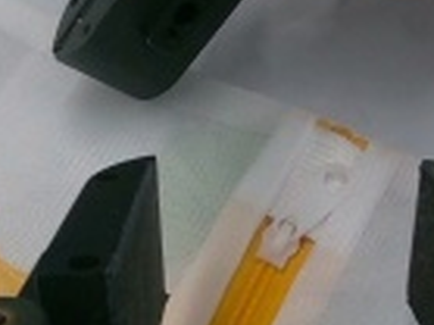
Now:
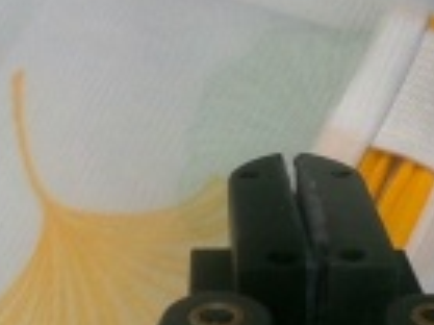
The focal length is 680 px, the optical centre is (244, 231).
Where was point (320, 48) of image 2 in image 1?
[228, 138]
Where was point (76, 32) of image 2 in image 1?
[24, 119]
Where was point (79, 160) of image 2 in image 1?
[21, 225]
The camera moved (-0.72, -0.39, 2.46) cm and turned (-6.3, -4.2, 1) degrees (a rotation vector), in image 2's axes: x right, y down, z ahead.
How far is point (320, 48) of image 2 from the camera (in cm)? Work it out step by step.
Match in image 1: (228, 138)
Lens distortion: small
Corrected for the turn = (228, 138) rotated by (6.3, 4.2, -1) degrees = (276, 60)
Shift in x = 276 - 320 = -44 px
Pixels from centre = 276 - 244 = 32 px
Depth = (focal length · move right - pixels from centre · move ahead) / shift = (680 · (-0.72) - 32 · 2.46) / (-44) = (-489.6 - 78.72) / (-44) = -568.32 / (-44) = 12.9 cm
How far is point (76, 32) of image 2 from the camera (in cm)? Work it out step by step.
Match in image 1: (24, 119)
Lens distortion: small
Corrected for the turn = (24, 119) rotated by (6.3, 4.2, -1) degrees = (71, 47)
Shift in y = 47 - 32 = 15 px
Pixels from centre = 47 - 231 = -184 px
Depth = (focal length · move down - pixels from centre · move ahead) / shift = (680 · (-0.39) - (-184) · 2.46) / 15 = (-265.2 - (-452.64)) / 15 = 187.44 / 15 = 12.5 cm
